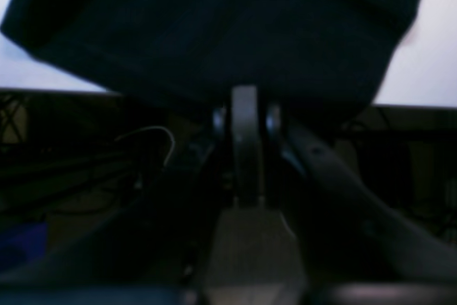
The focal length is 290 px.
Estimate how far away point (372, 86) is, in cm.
18.2
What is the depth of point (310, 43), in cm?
17.5
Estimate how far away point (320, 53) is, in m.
0.176
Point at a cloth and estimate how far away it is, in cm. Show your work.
Location: (173, 19)
Endpoints: (0, 29), (407, 29)
Apparent size = 407 - 0 = 407 px
Physical size ≈ 23.2 cm
Distance from the camera = focal length × physical size / apparent size = 290 × 23.2 / 407 = 16.5 cm
